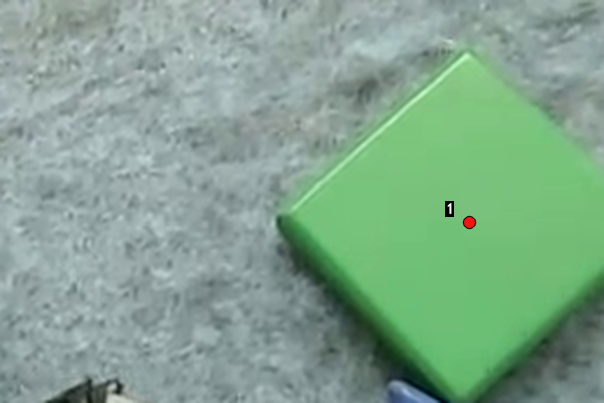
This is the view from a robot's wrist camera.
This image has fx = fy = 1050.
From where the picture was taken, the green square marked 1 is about 0.14 metres away.
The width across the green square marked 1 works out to 0.04 metres.
